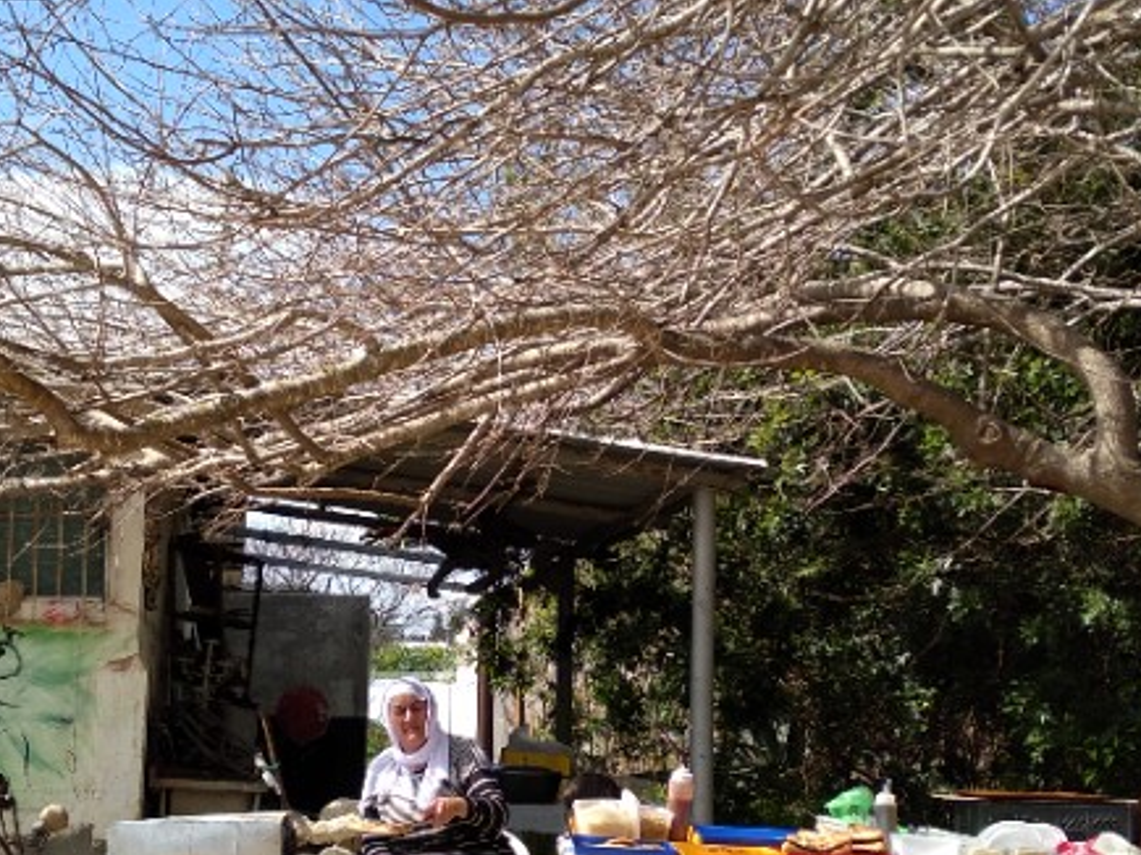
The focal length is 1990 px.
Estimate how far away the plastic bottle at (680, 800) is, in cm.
714.5
